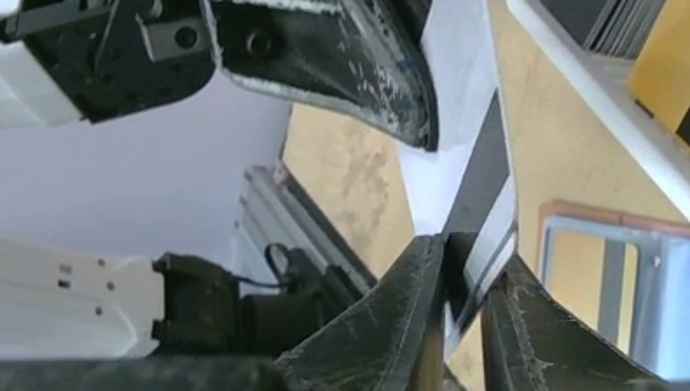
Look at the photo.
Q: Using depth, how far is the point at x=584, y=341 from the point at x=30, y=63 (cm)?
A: 27.3
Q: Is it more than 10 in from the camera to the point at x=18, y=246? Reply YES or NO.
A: YES
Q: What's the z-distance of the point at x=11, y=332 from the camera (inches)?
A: 19.2
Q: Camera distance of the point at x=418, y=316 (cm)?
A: 9.8
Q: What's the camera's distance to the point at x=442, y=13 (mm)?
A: 141
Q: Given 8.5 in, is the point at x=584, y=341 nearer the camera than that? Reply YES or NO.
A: YES
